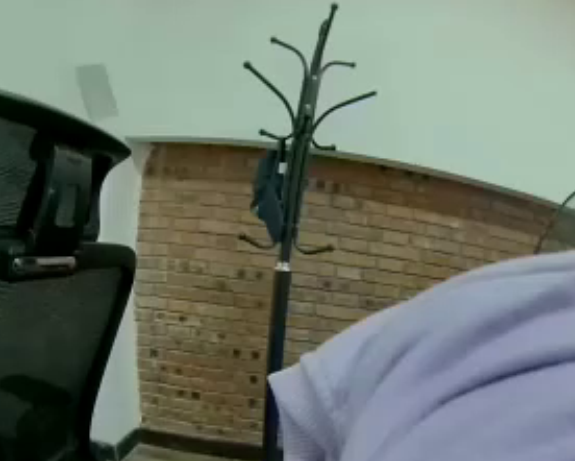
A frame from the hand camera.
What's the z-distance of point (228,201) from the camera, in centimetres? 139.6 centimetres.
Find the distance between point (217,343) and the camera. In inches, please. 53.0 inches.
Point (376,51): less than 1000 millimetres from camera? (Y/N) N.
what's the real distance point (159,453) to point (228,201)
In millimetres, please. 1228 millimetres.
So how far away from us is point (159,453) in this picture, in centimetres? 128.5 centimetres.
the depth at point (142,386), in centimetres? 139.1 centimetres.
